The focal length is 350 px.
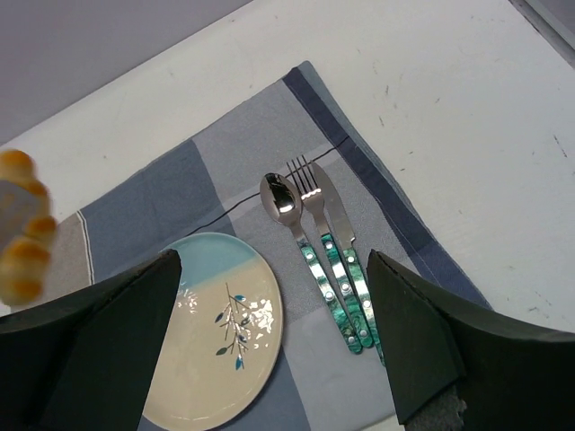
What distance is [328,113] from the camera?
43.2 centimetres

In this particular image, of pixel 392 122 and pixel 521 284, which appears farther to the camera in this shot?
pixel 392 122

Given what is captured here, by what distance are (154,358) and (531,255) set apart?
1.033 feet

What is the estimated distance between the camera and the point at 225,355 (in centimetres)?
36.3

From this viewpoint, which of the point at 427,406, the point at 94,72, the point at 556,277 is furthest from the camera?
the point at 94,72

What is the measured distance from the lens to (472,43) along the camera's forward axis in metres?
0.400

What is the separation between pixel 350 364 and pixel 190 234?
24.6cm

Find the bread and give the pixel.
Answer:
[22, 260]

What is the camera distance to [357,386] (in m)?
0.313

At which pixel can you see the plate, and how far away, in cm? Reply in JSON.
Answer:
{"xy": [207, 341], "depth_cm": 37.6}

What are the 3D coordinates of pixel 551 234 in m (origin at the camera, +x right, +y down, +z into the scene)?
(0.229, 0.012, 0.303)

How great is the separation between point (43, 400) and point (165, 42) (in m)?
0.655

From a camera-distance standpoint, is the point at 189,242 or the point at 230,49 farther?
the point at 230,49

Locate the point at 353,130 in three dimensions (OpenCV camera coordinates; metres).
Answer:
(0.077, -0.106, 0.412)

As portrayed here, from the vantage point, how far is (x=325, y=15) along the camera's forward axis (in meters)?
0.502

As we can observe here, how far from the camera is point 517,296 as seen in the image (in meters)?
0.295

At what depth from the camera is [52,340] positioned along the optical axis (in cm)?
6.9

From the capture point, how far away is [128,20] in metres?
0.556

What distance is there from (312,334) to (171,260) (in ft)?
0.772
